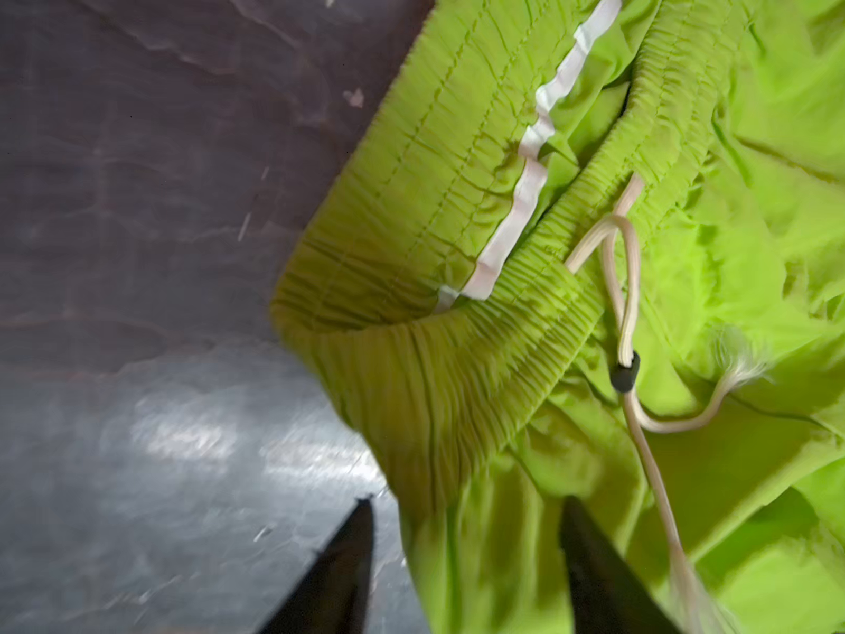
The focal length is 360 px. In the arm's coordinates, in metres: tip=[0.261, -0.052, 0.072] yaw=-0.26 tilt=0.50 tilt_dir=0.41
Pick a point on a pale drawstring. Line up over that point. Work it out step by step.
Pale drawstring: pixel (610, 223)
Going straight down, the gripper lands at: (437, 473)
Gap right in the picture ≈ 0.078 m
Gap up in the picture ≈ 0.076 m
Picture right, in the arm's axes = (cos(yaw), sin(yaw)) = (cos(-0.26), sin(-0.26)) = (0.966, -0.257)
Picture up, in the arm's axes = (-sin(yaw), cos(yaw)) = (0.257, 0.966)
Move = gap right × picture right + gap up × picture up = 0.078 × (0.966, -0.257) + 0.076 × (0.257, 0.966) = (0.095, 0.053) m
New position = tip + move = (0.261, -0.052) + (0.095, 0.053) = (0.356, 0.001) m
Length of the move = √(0.095² + 0.053²) = 0.109 m
Already lined up (within 0.02 m)? 0.109 ≥ 0.02, so no
